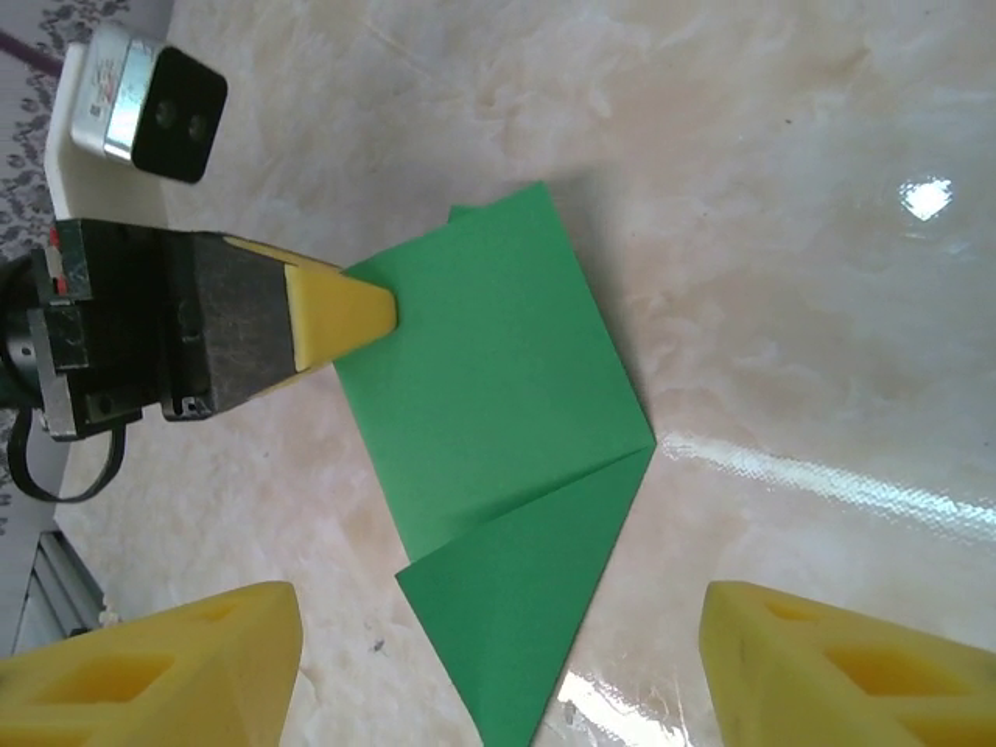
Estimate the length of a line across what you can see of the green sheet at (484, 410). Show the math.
True size ≈ 14.3 cm
Edges: (411, 241), (577, 627)
Size in the image = sqrt((577 - 411)^2 + (627 - 241)^2) = 420 px
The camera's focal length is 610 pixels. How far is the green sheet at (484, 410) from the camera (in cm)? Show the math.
Distance = focal length * true size / size in the image = 610 * 14.3 / 420 = 20.8 cm
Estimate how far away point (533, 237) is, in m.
0.205
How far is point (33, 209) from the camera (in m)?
0.621
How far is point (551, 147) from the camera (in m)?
0.252
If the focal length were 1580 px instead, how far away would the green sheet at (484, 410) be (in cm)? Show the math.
Distance = focal length * true size / size in the image = 1580 * 14.3 / 420 = 53.8 cm
